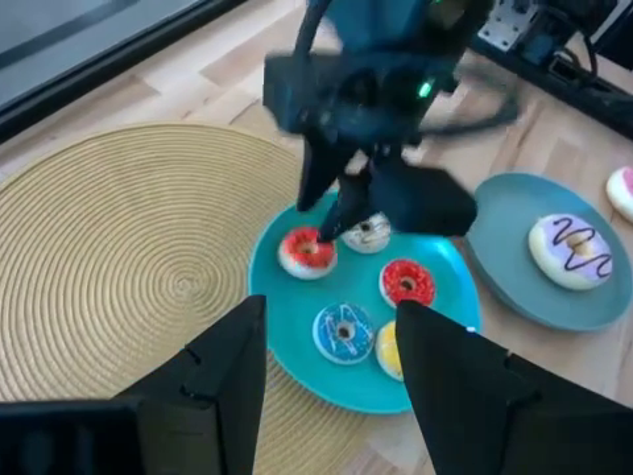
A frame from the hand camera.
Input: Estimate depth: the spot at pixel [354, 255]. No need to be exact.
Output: approx. 40 centimetres
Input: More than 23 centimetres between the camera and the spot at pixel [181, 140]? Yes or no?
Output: yes
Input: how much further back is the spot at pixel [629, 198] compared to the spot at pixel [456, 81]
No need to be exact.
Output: approx. 23 centimetres
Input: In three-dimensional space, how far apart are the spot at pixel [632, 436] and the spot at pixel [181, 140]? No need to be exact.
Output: approx. 44 centimetres
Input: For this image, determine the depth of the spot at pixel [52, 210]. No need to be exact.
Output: approx. 36 centimetres
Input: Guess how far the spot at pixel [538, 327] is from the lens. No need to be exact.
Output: approx. 41 centimetres
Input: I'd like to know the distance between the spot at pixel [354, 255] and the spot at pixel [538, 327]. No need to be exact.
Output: approx. 19 centimetres
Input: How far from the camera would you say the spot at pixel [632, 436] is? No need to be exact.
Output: approx. 4 centimetres
